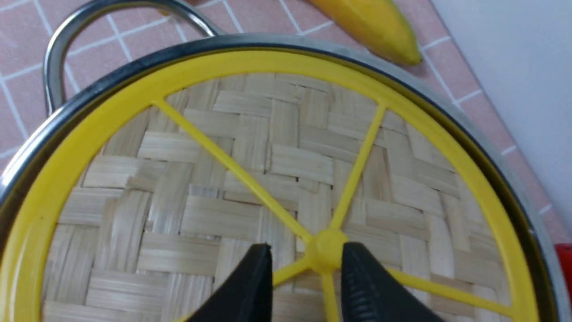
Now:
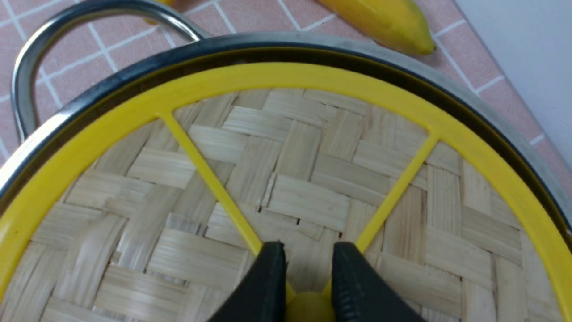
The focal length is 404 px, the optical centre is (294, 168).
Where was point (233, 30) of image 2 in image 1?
[239, 28]
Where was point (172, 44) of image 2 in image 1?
[183, 36]
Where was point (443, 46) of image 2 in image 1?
[428, 58]
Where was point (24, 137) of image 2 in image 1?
[52, 110]
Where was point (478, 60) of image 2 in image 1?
[459, 74]
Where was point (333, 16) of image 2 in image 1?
[331, 22]
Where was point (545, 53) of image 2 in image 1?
[517, 73]
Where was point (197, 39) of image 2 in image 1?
[211, 35]
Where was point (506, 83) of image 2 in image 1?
[484, 97]
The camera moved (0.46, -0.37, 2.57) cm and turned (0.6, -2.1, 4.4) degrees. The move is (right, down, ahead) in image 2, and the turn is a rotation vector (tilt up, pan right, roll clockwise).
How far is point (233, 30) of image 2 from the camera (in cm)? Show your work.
Match in image 1: (239, 28)
Lens distortion: small
Without the rotation = (239, 28) rotated by (-0.6, 2.1, -4.4) degrees = (244, 37)
Shift in x = 244 - 233 = 11 px
Pixels from centre = 244 - 294 = -50 px
Depth = (focal length · move right - pixels from centre · move ahead) / shift = (404 · 0.46 - (-50) · 2.57) / 11 = (185.84 - (-128.5)) / 11 = 314.34 / 11 = 28.6 cm
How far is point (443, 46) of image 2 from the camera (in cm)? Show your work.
Match in image 1: (428, 58)
Lens distortion: small
Without the rotation = (428, 58) rotated by (-0.6, 2.1, -4.4) degrees = (435, 51)
Shift in x = 435 - 443 = -8 px, too small to triangulate
Estimated depth ≈ 27.7 cm
